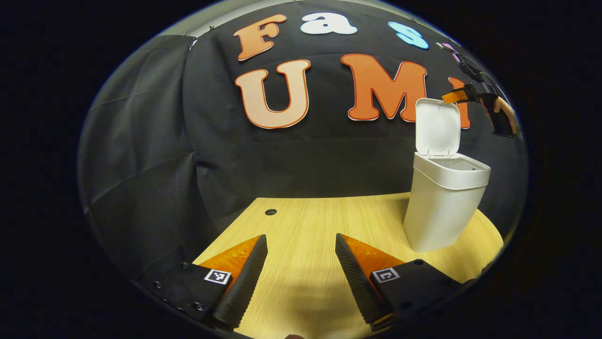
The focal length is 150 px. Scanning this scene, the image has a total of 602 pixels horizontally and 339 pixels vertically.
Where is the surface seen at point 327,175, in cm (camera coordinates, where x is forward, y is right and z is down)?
(61.9, 11.3, 1.0)

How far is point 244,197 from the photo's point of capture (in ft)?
2.388

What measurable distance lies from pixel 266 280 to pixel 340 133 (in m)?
0.586

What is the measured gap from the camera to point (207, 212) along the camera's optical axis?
25.44 inches

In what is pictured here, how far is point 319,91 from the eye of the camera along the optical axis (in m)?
0.452

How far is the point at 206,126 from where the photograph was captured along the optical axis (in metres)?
0.540

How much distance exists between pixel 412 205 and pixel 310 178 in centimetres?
41.8

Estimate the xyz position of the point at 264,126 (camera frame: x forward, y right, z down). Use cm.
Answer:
(54.3, -13.7, -20.5)

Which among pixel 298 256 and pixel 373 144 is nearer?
pixel 298 256

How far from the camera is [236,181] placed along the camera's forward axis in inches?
26.70

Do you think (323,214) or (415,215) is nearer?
(415,215)

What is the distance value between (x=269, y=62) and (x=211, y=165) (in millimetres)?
555

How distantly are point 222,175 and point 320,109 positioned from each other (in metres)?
0.542

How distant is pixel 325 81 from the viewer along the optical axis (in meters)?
0.429

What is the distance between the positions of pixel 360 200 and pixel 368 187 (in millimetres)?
76

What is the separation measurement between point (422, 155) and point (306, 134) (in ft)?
1.341

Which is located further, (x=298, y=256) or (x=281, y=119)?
(x=281, y=119)

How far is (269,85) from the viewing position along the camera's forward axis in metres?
0.459

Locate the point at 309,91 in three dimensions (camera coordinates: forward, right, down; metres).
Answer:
(0.455, 0.032, -0.329)

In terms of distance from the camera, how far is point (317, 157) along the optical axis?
583 mm

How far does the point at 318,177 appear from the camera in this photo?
62.9cm
